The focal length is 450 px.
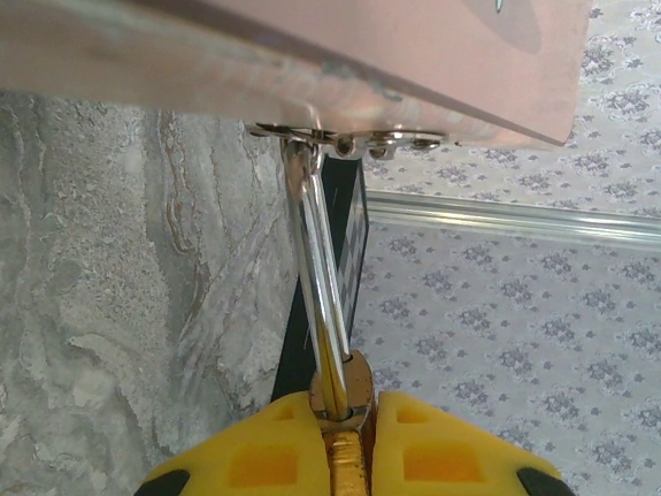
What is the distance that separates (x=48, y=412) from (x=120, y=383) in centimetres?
3.9

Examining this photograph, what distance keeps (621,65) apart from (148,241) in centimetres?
55.2

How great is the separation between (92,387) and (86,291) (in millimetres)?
40

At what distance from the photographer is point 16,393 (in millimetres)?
144

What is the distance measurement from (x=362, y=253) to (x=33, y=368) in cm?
52.7

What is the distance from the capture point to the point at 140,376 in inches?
8.29

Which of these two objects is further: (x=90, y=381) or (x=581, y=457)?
(x=581, y=457)

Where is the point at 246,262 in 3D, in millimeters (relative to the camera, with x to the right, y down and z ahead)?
(-60, 11, 326)

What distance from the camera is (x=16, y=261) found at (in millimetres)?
139

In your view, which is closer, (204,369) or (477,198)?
(204,369)

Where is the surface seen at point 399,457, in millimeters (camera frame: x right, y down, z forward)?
(10, 31, 66)

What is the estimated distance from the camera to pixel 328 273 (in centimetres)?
6.9

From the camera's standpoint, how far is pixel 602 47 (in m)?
0.49

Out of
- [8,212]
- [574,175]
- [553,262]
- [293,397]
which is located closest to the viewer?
[293,397]

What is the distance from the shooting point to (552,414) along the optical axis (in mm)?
634

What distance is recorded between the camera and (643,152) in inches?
23.97

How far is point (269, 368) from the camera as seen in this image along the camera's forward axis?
41.0 cm

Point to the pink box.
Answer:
[316, 43]
